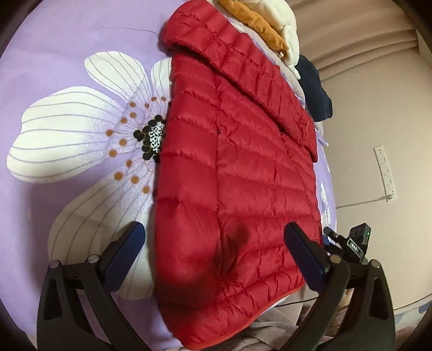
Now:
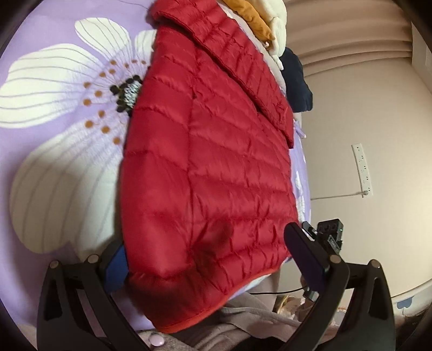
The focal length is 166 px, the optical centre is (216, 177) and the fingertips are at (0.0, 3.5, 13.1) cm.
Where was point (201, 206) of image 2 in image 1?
[231, 243]
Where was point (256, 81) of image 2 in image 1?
[276, 101]
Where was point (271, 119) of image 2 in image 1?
[294, 137]
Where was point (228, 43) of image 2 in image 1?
[245, 63]
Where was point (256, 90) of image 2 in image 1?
[277, 111]
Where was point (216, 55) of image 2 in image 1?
[235, 80]
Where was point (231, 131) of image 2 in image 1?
[257, 162]
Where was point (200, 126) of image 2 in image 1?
[227, 163]
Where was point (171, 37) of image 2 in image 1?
[188, 67]
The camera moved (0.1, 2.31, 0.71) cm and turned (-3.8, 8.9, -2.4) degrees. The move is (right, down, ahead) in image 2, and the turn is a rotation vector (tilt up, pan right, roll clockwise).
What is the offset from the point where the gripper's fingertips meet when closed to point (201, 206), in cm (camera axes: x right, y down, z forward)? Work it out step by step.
In image 1: (231, 243)
Lens distortion: too large to triangulate
Depth ≈ 11.8 cm
Right of the camera = (x - centre x) · depth / focal length = (201 - 216) · 11.8 / 166 = -1.1 cm
Down from the camera = (y - centre y) · depth / focal length = (206 - 177) · 11.8 / 166 = 2.1 cm
From the fingertips = (right, down, depth) - fingertips = (-1.1, 2.1, 11.8) - (0.0, 3.5, 13.1) = (-1.1, -1.4, -1.3) cm
If I closed now, would that point be between the fingertips? maybe
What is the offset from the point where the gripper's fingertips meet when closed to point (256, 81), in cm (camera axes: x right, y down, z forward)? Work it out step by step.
In image 1: (276, 101)
Lens distortion: too large to triangulate
Depth ≈ 26.1 cm
Right of the camera ≈ 7.3 cm
Down from the camera ≈ -17.5 cm
From the fingertips = (right, down, depth) - fingertips = (7.3, -17.5, 26.1) - (0.0, 3.5, 13.1) = (7.3, -21.0, 13.0) cm
If I closed now, would that point be between the fingertips? no
